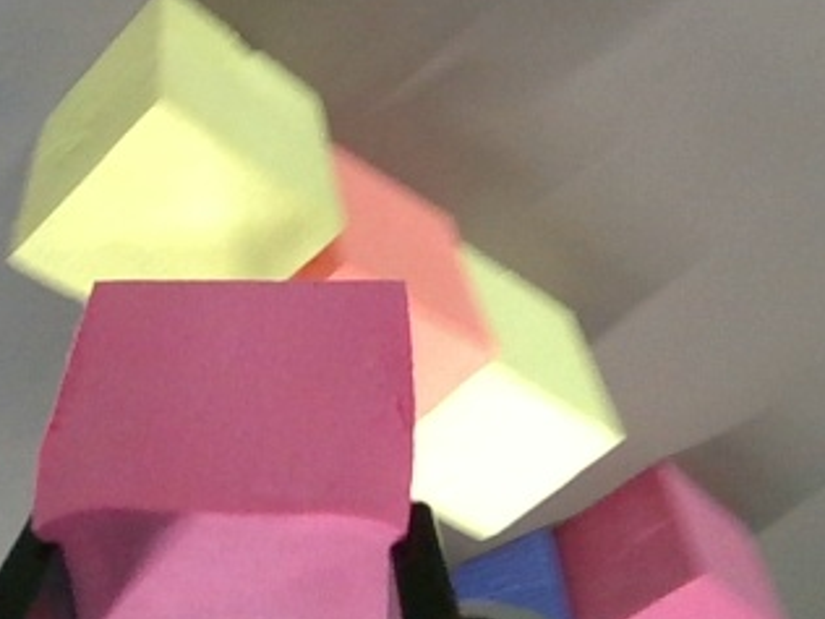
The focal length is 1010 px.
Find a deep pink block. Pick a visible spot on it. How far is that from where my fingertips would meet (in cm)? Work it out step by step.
Where the fingertips would meet: at (232, 547), depth ~ 16.4 cm
Deep pink block: at (231, 429), depth ~ 15.1 cm
Forward = object depth - fingertip depth = 15.1 - 16.4 = -1.3 cm
Right of the fingertips ~ 0.1 cm
Down from the fingertips ~ -2.2 cm
Straight-line distance = sqrt(forward**2 + right**2 + down**2) = sqrt((-1.3)**2 + 0.1**2 + (-2.2)**2) = 2.6 cm
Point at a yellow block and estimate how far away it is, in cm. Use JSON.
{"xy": [510, 437], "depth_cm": 30.5}
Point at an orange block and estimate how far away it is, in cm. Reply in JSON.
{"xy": [400, 238], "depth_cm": 29.5}
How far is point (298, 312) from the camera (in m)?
0.179
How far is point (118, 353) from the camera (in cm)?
16.8
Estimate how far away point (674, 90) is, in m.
0.312
